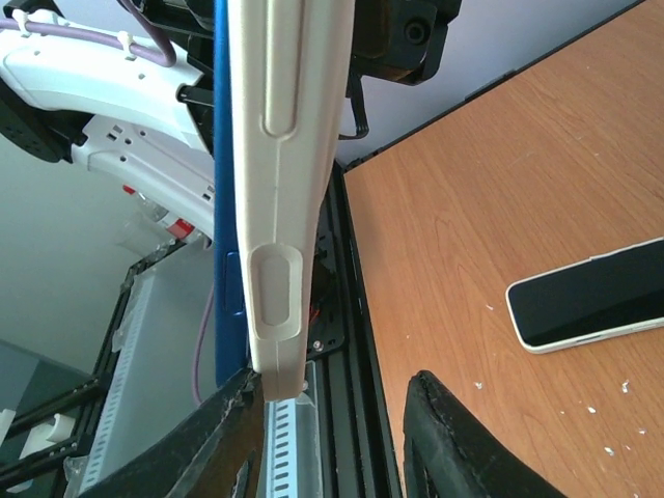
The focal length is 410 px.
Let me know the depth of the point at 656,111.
That's 44.0 cm.
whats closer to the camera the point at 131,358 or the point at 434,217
The closer one is the point at 434,217.
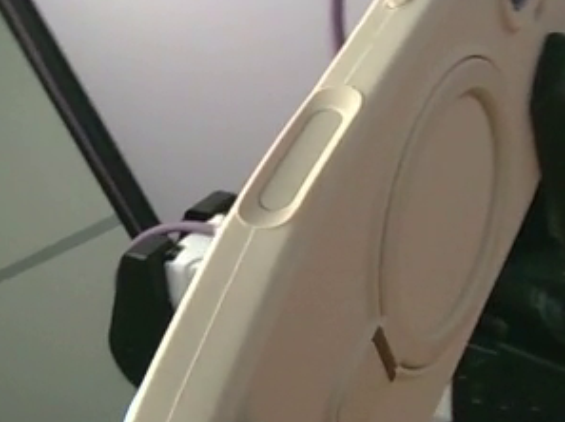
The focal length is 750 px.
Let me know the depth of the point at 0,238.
That's 102.8 cm.
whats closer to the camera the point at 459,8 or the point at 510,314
The closer one is the point at 459,8.
